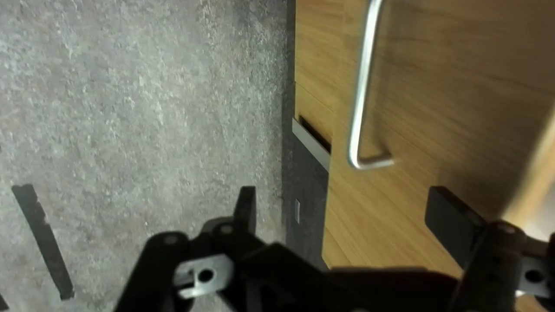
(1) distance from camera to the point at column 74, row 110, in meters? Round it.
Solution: roughly 0.84 m
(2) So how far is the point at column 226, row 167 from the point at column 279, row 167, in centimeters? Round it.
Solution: roughly 20 cm
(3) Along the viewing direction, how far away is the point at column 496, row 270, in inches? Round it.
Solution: roughly 3 in
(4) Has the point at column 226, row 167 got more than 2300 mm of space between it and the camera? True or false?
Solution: false
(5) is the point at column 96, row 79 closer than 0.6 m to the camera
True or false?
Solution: false
